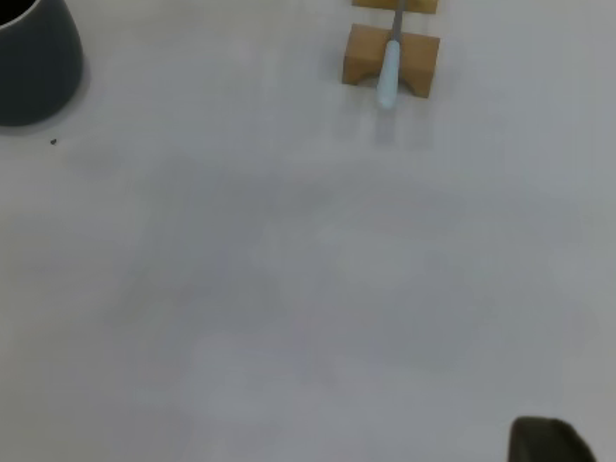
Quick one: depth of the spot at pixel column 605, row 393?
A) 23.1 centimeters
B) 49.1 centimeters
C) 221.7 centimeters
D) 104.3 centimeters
B)
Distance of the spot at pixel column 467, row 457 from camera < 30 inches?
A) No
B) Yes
B)
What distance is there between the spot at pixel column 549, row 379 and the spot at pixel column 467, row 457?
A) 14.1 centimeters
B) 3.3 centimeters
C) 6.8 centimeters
C)
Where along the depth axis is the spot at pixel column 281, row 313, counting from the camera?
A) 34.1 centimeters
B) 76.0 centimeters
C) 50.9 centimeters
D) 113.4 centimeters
C)
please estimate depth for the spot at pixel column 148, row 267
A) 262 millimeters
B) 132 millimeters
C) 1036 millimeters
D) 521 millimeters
D)
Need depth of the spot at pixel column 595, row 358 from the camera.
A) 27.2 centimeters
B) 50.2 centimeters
B)
